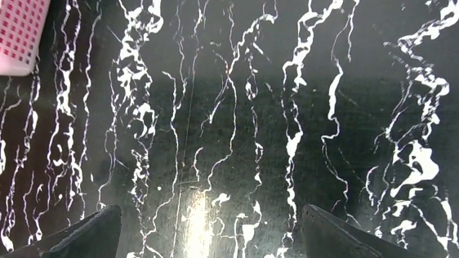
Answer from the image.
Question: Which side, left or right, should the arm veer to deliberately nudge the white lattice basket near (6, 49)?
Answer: Left

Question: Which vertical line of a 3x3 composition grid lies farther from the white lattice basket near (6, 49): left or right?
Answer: Right

